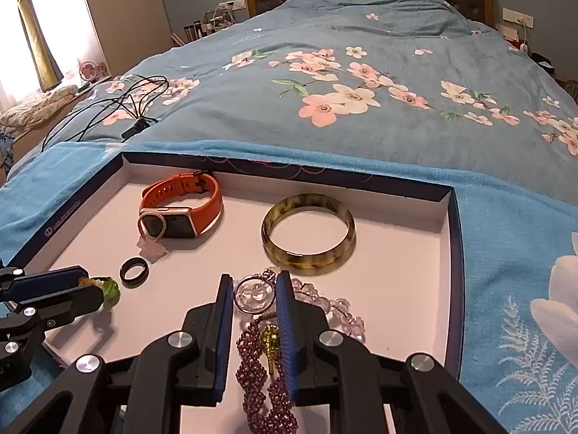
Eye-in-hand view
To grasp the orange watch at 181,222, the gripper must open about 6 cm.
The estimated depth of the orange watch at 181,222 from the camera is 21 cm.
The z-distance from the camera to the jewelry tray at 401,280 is 16 cm.
